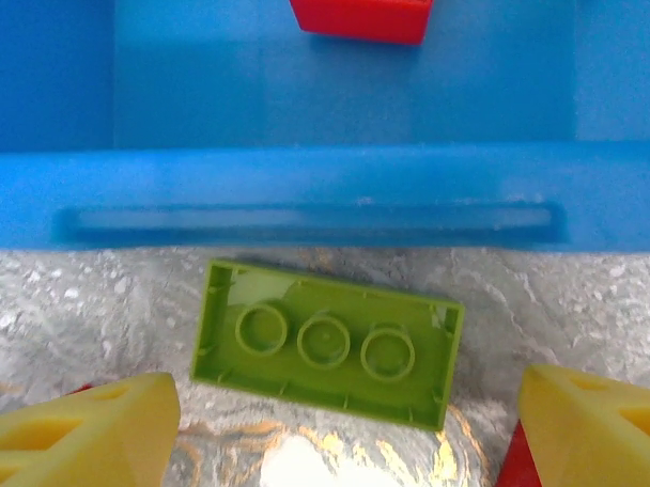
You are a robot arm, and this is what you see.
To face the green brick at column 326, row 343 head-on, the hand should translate 5 millimetres left and 0 millimetres up.
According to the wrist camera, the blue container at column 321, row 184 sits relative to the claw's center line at 53 millimetres up.
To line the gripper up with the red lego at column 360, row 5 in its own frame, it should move 3 millimetres right and 78 millimetres up.
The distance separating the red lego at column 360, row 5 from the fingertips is 85 millimetres.
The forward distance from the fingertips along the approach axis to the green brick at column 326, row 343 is 15 millimetres.
